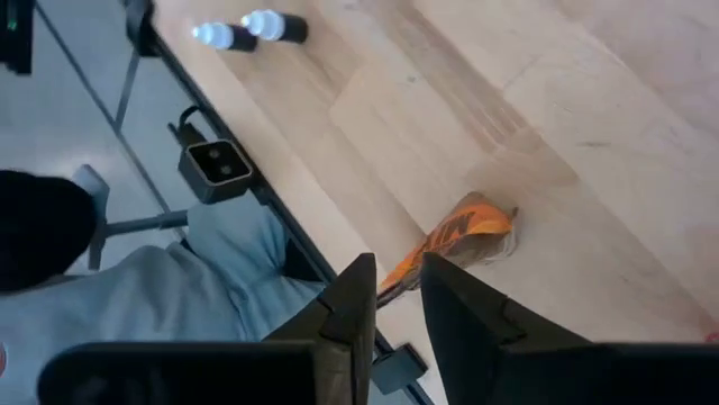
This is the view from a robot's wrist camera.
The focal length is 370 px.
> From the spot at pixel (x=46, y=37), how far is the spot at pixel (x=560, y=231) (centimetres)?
~319.5 centimetres
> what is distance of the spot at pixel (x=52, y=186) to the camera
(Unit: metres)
~0.628 metres
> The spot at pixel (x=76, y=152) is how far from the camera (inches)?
~97.6 inches
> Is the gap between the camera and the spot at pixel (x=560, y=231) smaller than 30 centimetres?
yep
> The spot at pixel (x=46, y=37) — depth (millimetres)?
~2311 millimetres
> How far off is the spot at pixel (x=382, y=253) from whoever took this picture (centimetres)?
~26.9 centimetres
